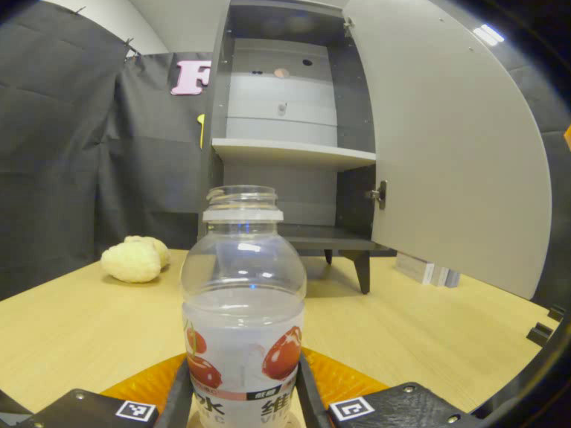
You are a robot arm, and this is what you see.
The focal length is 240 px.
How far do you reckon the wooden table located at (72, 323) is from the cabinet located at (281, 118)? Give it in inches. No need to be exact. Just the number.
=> 33
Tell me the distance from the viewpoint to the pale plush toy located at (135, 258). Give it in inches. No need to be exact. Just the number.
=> 17
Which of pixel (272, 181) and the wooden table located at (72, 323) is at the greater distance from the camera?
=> pixel (272, 181)
